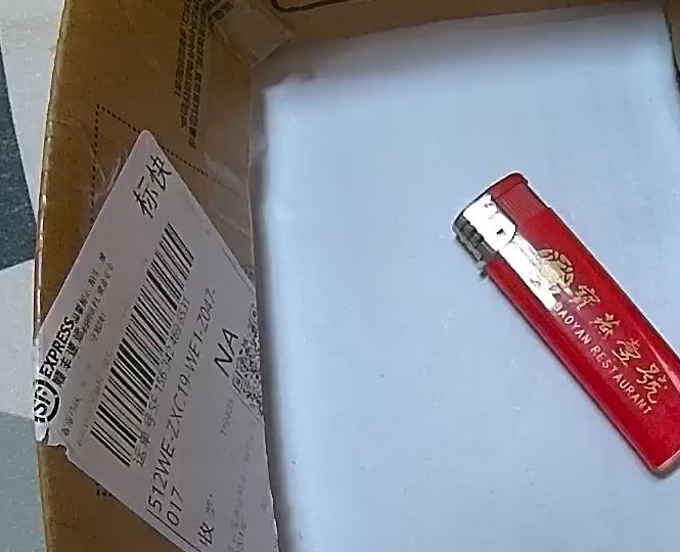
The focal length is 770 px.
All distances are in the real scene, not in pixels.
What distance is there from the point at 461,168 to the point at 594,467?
0.300 feet

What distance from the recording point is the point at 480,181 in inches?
8.15

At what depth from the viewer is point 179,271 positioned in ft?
0.566

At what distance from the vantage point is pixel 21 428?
22.7 centimetres

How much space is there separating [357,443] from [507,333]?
0.165 ft

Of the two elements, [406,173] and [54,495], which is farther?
[406,173]

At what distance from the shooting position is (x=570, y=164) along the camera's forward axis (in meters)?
0.204

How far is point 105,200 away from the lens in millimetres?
150

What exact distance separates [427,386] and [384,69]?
0.321 feet

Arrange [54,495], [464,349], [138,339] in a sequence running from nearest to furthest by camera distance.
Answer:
[54,495]
[138,339]
[464,349]

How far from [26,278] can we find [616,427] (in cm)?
19.7

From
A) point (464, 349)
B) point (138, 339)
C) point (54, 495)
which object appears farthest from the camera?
point (464, 349)

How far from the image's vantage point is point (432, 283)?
0.665 ft

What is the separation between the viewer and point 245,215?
0.700ft

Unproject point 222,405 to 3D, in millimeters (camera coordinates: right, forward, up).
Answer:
(-30, 181, -31)

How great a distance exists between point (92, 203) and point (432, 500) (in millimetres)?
114

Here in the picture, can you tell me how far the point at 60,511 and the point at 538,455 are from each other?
0.122 metres

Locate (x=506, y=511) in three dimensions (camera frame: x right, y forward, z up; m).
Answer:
(0.043, 0.184, -0.062)

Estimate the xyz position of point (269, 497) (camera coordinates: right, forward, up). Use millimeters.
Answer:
(-20, 194, -59)

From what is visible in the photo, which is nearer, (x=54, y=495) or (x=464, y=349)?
(x=54, y=495)

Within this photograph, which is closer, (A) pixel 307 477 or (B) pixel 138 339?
(B) pixel 138 339

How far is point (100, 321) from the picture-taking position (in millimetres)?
142

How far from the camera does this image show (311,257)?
21.2cm
